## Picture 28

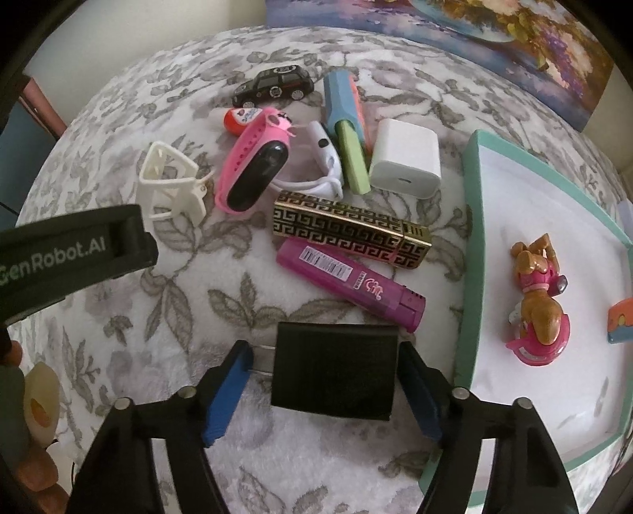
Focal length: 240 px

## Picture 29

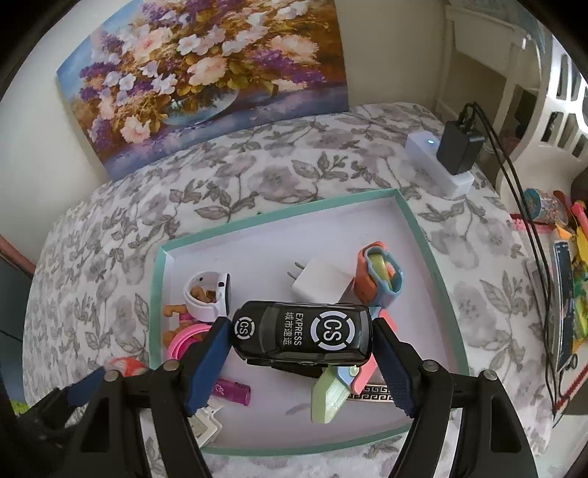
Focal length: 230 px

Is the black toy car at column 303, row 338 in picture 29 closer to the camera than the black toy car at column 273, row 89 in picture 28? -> yes
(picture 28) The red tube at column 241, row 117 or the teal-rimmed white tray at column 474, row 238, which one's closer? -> teal-rimmed white tray
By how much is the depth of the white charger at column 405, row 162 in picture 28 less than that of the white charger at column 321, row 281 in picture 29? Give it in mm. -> 77
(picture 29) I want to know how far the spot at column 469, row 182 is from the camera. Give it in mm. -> 226
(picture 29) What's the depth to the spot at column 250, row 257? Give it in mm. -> 246
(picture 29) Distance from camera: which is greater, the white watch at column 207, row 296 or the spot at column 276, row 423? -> white watch at column 207, row 296
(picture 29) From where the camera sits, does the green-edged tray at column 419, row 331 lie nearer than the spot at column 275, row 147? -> yes
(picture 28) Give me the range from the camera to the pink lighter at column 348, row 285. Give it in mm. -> 117
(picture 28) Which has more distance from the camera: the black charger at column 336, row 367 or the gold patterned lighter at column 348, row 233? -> gold patterned lighter
